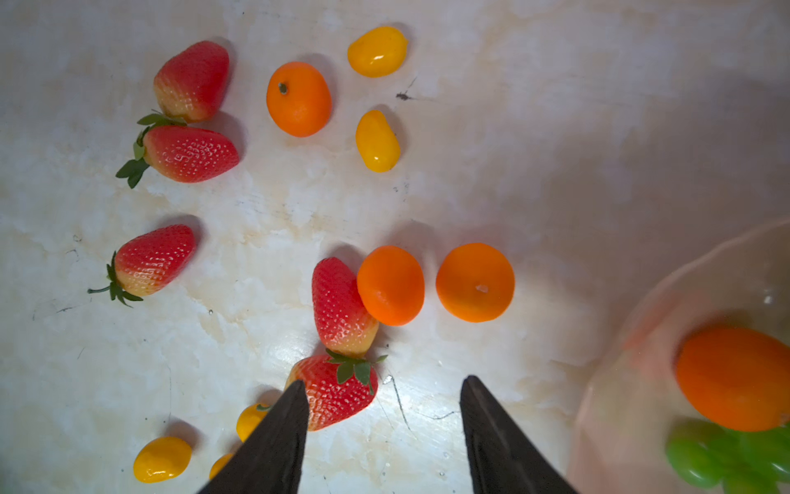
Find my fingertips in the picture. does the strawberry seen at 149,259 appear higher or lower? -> Higher
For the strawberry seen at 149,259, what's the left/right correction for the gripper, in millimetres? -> Left: 167 mm
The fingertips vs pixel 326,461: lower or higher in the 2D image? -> Higher
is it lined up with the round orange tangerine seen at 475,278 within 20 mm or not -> No
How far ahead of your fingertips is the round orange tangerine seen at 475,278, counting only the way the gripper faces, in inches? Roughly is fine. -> 3 in
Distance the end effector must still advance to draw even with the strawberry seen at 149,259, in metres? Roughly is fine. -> 0.10 m
